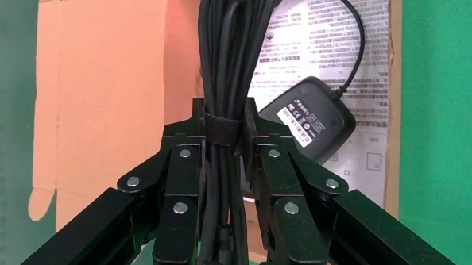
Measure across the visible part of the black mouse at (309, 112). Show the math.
Physical size: about 5.2 cm
Edge pixels: (285, 91), (343, 143)
Size in pixels = sqrt((343 - 285)^2 + (143 - 91)^2) = 78 px
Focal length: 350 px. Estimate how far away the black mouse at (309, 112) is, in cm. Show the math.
Distance = focal length * physical size / size in pixels = 350 * 5.2 / 78 = 23.3 cm
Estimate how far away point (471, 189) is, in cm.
19.2
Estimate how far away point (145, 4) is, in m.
0.317
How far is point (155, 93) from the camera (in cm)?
31.1
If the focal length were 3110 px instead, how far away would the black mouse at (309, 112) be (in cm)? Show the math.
Distance = focal length * physical size / size in pixels = 3110 * 5.2 / 78 = 207.3 cm
